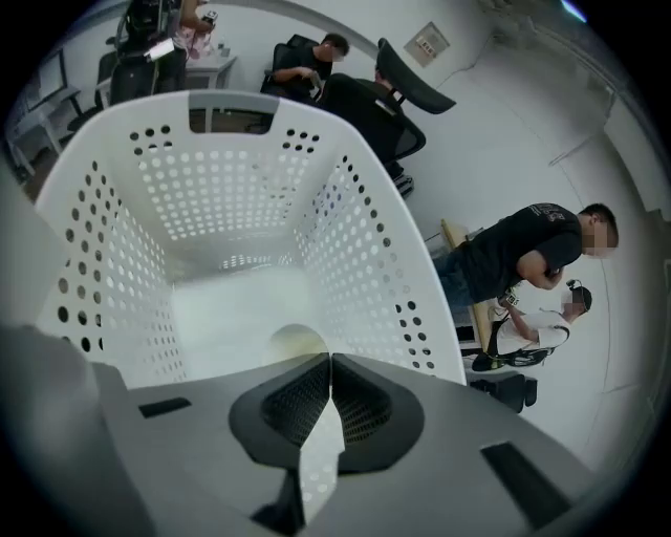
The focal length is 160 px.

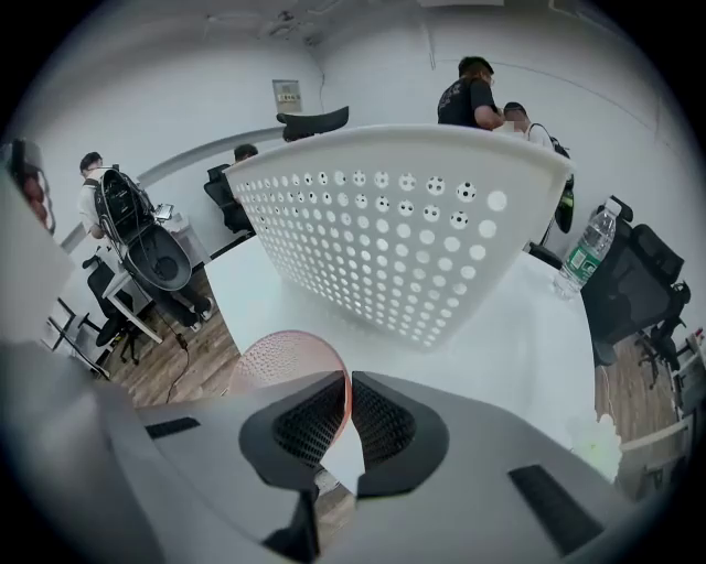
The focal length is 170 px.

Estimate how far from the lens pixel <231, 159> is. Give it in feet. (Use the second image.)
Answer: 5.2
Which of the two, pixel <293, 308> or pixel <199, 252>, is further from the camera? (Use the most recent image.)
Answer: pixel <199, 252>
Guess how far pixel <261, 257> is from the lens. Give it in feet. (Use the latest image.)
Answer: 1.4
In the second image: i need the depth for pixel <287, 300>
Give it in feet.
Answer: 1.0
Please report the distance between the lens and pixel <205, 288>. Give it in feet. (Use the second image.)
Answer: 5.2
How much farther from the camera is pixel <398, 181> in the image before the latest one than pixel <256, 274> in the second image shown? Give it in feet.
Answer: 5.8
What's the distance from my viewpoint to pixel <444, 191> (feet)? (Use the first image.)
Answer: 5.7
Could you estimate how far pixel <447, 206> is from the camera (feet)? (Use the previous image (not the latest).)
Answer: 5.8
